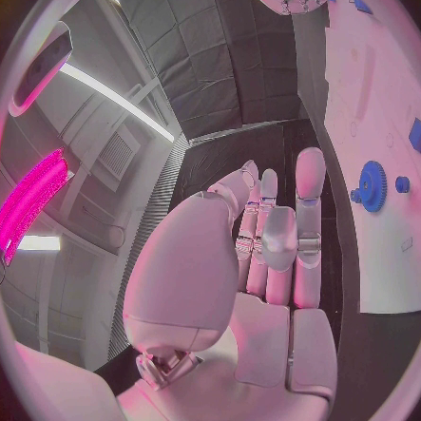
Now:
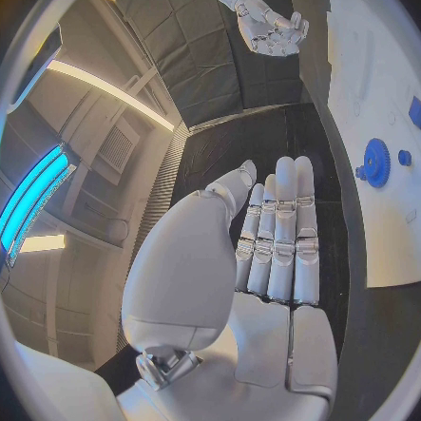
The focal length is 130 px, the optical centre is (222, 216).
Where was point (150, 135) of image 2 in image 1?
[150, 144]
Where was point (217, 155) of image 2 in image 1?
[215, 169]
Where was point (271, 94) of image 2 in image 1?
[270, 110]
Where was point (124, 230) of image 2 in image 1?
[120, 237]
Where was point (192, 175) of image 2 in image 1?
[190, 187]
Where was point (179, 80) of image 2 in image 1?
[180, 92]
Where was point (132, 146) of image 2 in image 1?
[132, 154]
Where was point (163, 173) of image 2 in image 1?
[162, 183]
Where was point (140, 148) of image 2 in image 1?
[139, 157]
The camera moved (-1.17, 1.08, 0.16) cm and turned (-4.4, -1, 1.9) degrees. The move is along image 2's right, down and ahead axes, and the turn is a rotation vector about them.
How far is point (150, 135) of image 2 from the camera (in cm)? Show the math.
Same point in image 1: (150, 144)
Lens distortion: too large to triangulate
Estimated depth ≈ 155.8 cm
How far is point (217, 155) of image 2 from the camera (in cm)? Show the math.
Same point in image 1: (215, 169)
Lens distortion: too large to triangulate
Estimated depth ≈ 102.2 cm
